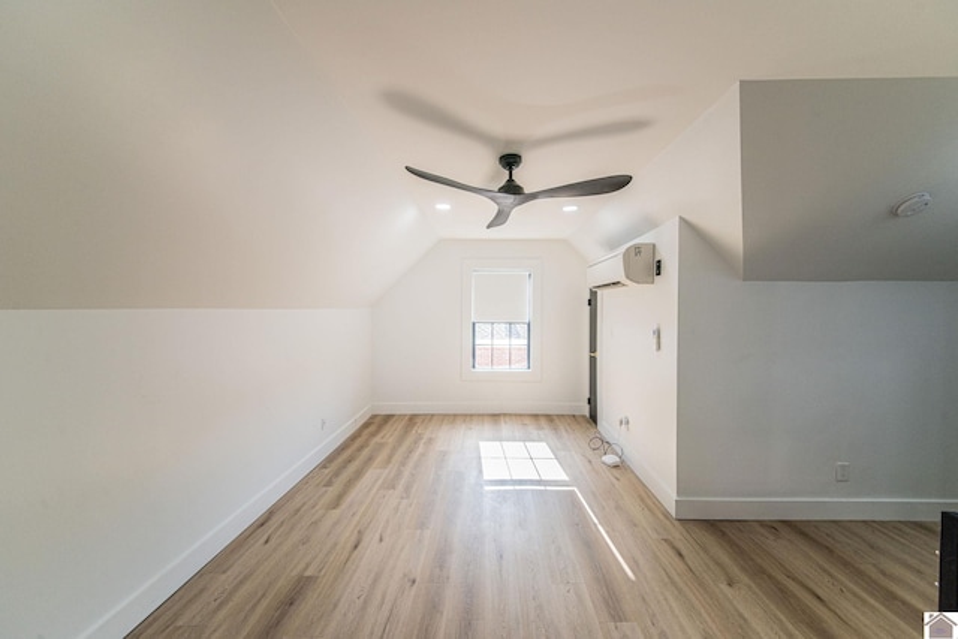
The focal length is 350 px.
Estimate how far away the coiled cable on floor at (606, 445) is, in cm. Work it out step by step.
Edge pixels: (589, 437), (622, 458)
Actual span ~ 42.3 cm
Span in the image = sqrt((622 - 589)**2 + (458 - 437)**2) = 39 px
Distance from the camera = focal length * actual span / span in the image = 350 * 42.3 / 39 = 379.6 cm
